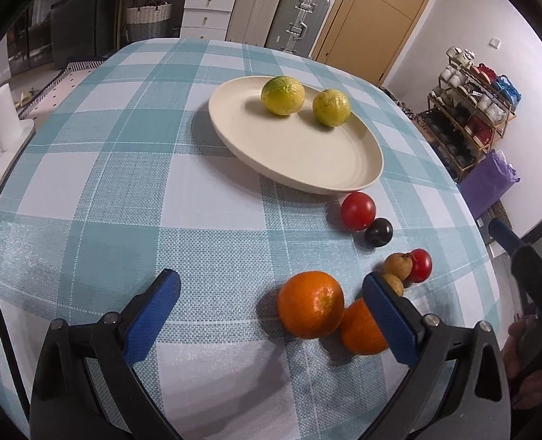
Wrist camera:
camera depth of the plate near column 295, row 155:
21 cm.
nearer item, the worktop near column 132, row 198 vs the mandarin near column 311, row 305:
The mandarin.
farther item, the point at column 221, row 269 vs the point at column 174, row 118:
The point at column 174, row 118.
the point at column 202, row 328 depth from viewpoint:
11 cm.
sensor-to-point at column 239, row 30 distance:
111 cm.
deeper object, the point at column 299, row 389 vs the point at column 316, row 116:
The point at column 316, row 116.
